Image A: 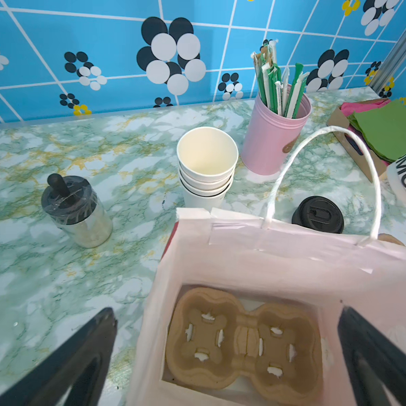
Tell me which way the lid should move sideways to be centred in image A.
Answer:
left
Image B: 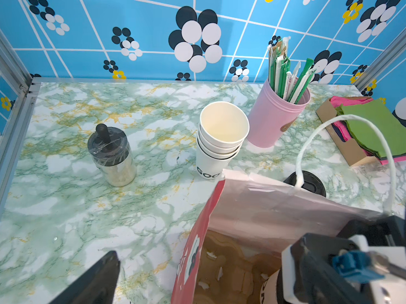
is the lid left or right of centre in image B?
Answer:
left
